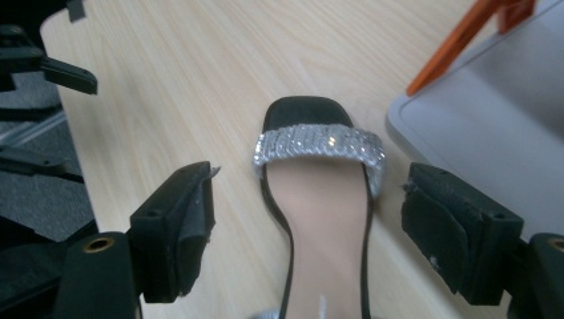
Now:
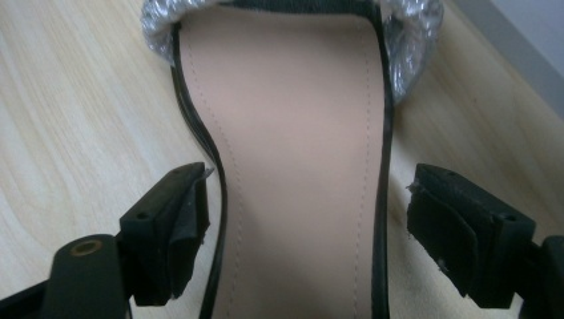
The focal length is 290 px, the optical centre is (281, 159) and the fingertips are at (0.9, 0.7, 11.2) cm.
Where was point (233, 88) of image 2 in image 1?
[291, 189]
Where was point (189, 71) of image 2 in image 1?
[271, 182]
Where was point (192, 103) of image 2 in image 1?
[269, 197]
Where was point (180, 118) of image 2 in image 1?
[262, 205]
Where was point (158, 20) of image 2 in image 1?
[262, 161]
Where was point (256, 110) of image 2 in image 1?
[303, 201]
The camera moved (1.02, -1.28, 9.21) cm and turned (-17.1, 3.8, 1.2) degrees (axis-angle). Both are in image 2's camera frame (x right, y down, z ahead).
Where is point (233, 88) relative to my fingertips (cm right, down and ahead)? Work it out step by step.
Match in image 1: (291, 189)
Lens distortion: small
Without the rotation = (291, 189) rotated by (17.1, -3.8, -1.2) degrees = (271, 102)
Parallax in x = 271 - 233 = 38 px
Pixels from centre = 271 - 281 = -10 px
Depth = (focal length * move right - pixels from centre * move ahead) / parallax = (290 * 1.02 - (-10) * 9.21) / 38 = (295.8 - (-92.1)) / 38 = 387.9 / 38 = 10.2 cm
Right of the camera = (x - centre x) * depth / focal length = (233 - 281) * 10.2 / 290 = -1.7 cm
Down from the camera = (y - centre y) * depth / focal length = (88 - 159) * 10.2 / 290 = -2.5 cm
From the fingertips = (right, down, depth) - fingertips = (-1.7, -2.5, 10.2) - (0.9, 0.7, 11.2) = (-2.6, -3.2, -1.0) cm
Between the fingers? no
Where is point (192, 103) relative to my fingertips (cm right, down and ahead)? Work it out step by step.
Match in image 1: (269, 197)
Lens distortion: small
Without the rotation = (269, 197) rotated by (17.1, -3.8, -1.2) degrees = (249, 110)
Parallax in x = 249 - 192 = 57 px
Pixels from centre = 249 - 281 = -32 px
Depth = (focal length * move right - pixels from centre * move ahead) / parallax = (290 * 1.02 - (-32) * 9.21) / 57 = (295.8 - (-294.72)) / 57 = 590.52 / 57 = 10.4 cm
Right of the camera = (x - centre x) * depth / focal length = (192 - 281) * 10.4 / 290 = -3.2 cm
Down from the camera = (y - centre y) * depth / focal length = (103 - 159) * 10.4 / 290 = -2.0 cm
From the fingertips = (right, down, depth) - fingertips = (-3.2, -2.0, 10.4) - (0.9, 0.7, 11.2) = (-4.1, -2.7, -0.8) cm
Between the fingers? no
